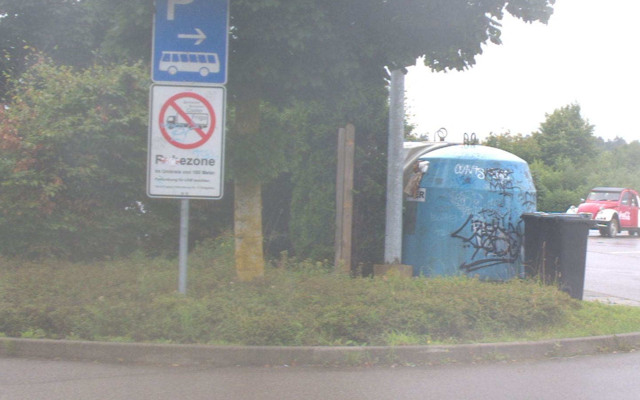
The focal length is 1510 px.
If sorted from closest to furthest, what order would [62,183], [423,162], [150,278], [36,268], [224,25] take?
[224,25] < [150,278] < [36,268] < [62,183] < [423,162]

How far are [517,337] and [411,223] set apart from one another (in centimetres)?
433

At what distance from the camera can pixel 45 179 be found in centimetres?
1590

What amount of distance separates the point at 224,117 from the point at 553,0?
9.23 ft

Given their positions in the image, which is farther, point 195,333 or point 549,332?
point 549,332

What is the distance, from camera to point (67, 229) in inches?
630

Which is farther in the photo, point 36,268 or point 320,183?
point 320,183

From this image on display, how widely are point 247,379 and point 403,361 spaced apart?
3.92ft

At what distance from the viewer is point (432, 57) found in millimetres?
13601

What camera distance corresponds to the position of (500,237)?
1645 cm

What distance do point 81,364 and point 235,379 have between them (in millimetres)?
1297

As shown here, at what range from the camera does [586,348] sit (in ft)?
38.6

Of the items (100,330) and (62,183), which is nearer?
(100,330)

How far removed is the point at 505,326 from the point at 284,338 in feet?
6.57

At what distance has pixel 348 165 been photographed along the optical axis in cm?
1662

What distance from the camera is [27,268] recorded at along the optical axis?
15092mm

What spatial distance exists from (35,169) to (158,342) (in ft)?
16.7

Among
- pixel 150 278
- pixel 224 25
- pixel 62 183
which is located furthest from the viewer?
pixel 62 183

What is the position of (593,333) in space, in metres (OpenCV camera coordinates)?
(2.30, 1.12, 12.69)

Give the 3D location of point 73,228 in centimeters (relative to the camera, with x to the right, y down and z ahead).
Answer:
(-261, 30, 1611)

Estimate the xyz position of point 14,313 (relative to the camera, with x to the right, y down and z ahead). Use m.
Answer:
(-2.31, 0.85, 11.47)

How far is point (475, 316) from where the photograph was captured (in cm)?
1213

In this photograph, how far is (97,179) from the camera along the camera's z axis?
53.7 ft
